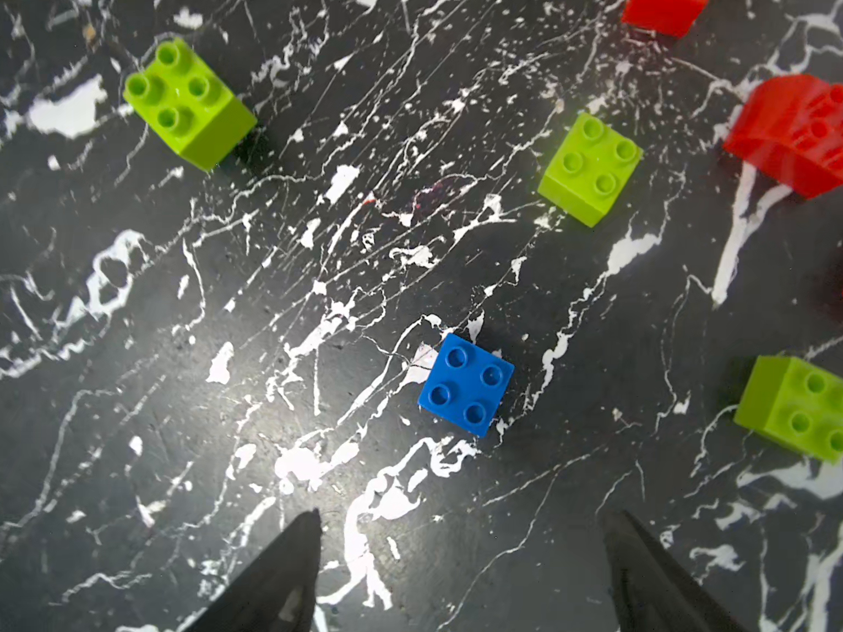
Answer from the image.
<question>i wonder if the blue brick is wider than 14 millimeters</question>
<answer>yes</answer>
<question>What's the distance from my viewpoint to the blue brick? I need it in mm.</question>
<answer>approximately 155 millimeters</answer>
